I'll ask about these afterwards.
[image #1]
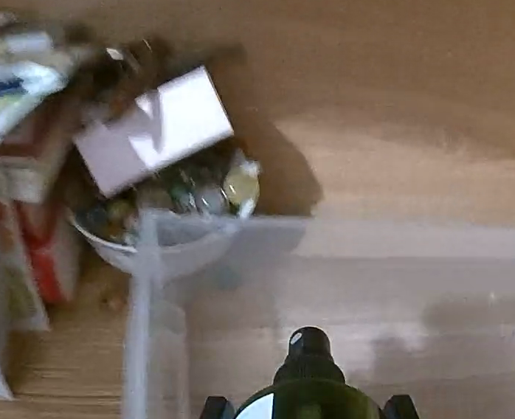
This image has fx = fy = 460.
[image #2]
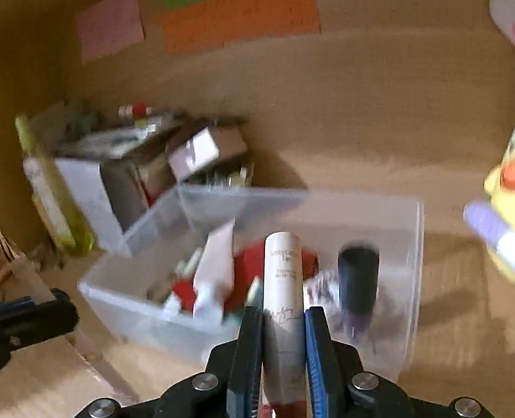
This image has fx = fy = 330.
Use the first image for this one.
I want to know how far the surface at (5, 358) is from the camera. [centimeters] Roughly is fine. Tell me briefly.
Approximately 19 cm.
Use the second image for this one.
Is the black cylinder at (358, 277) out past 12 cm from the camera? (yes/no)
Yes.
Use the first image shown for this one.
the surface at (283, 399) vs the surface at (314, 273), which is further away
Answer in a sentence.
I think the surface at (314, 273).
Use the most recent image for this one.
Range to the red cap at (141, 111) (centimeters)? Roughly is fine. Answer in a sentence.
That's 45 cm.
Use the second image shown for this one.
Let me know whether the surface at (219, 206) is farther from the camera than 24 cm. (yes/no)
Yes.
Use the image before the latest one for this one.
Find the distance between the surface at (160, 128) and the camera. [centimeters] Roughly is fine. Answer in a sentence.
It's 21 cm away.
